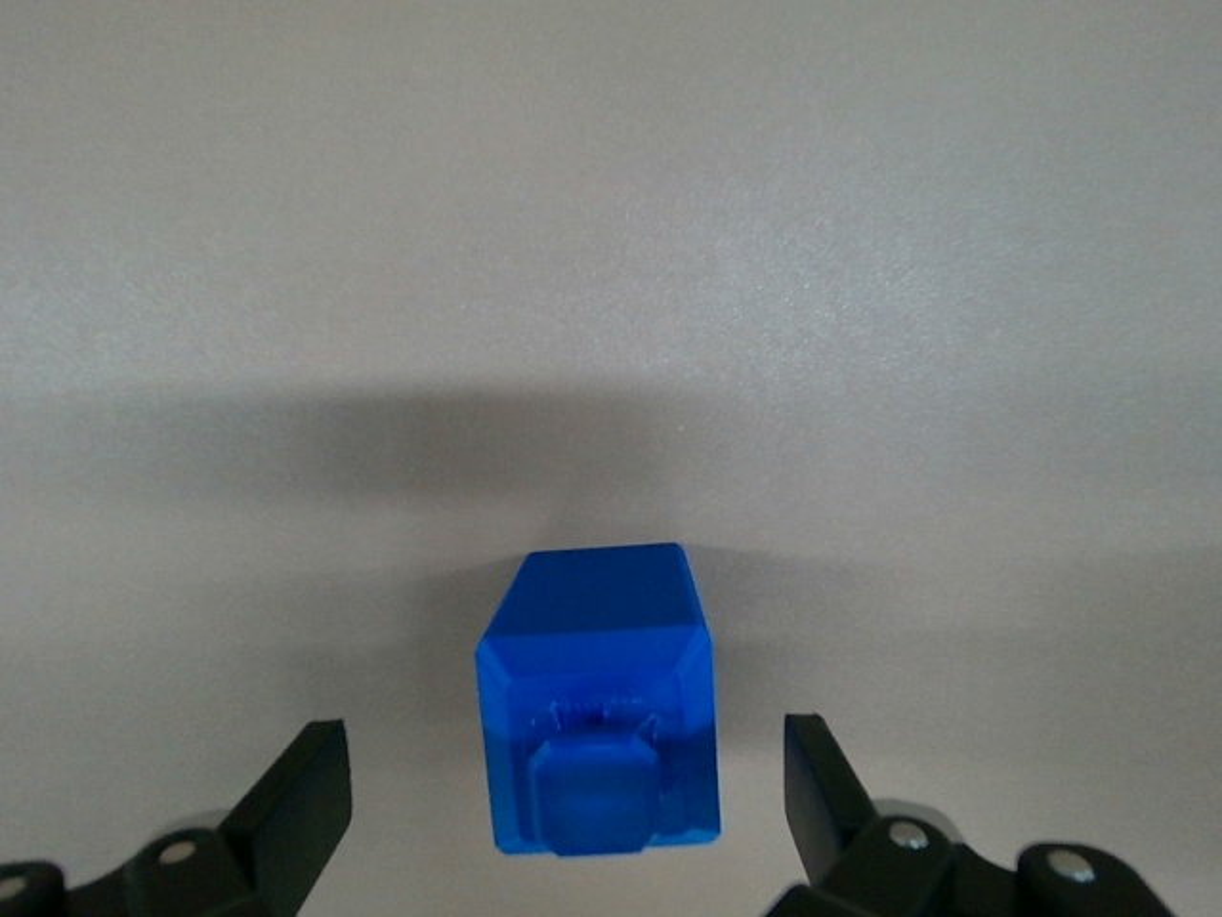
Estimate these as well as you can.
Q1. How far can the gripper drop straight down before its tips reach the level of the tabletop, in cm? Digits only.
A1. 5.3

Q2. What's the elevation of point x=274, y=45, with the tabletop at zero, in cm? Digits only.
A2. 0.0

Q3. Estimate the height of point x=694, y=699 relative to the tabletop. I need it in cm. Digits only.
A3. 6.4

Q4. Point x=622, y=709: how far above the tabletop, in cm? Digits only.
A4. 6.6

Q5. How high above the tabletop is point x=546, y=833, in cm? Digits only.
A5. 7.2

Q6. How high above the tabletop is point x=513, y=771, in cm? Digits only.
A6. 6.7

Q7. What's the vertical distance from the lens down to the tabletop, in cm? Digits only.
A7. 20.1

